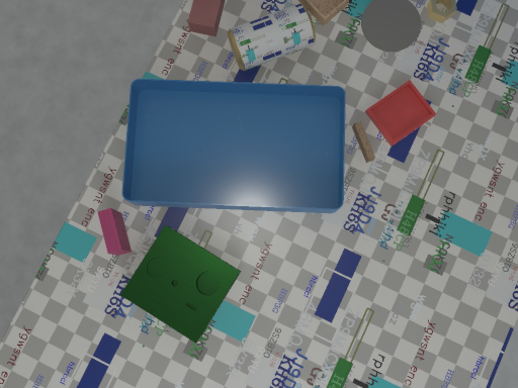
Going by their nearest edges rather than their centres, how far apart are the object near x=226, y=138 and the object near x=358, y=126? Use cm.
1.7
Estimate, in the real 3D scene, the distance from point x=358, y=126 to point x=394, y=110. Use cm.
6.9
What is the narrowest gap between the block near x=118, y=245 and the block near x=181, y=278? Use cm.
2.7
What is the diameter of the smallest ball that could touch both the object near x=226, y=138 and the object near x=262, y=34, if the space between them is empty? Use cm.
2.5
